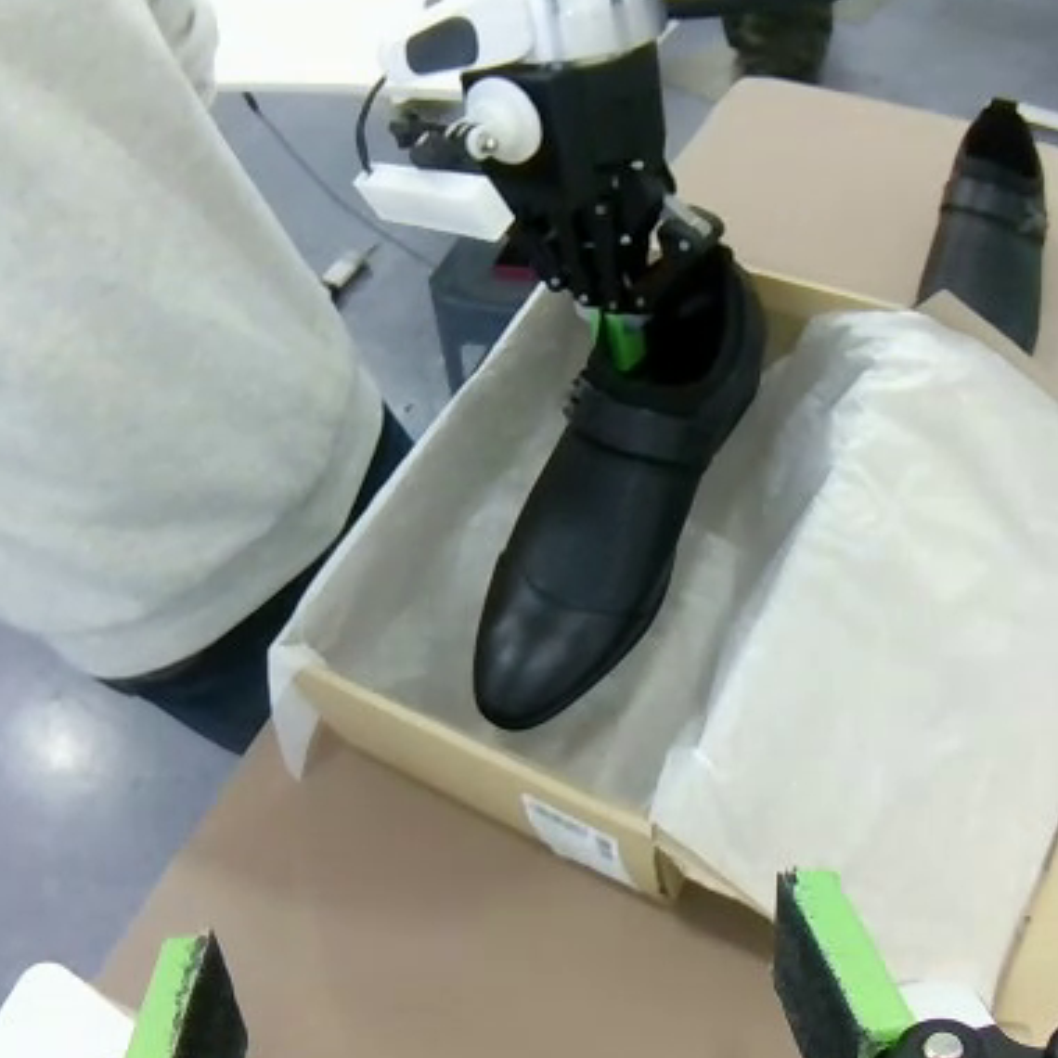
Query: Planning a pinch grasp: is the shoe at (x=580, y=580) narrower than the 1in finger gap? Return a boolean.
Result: false
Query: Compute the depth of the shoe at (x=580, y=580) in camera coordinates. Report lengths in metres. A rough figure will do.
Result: It's about 0.49m away.
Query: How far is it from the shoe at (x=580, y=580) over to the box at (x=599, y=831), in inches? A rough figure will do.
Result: Roughly 5in in a straight line.
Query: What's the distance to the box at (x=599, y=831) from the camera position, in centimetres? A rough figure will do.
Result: The depth is 44cm.
